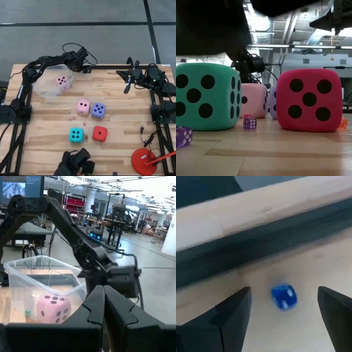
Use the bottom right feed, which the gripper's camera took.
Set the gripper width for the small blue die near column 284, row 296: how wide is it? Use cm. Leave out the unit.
1.6

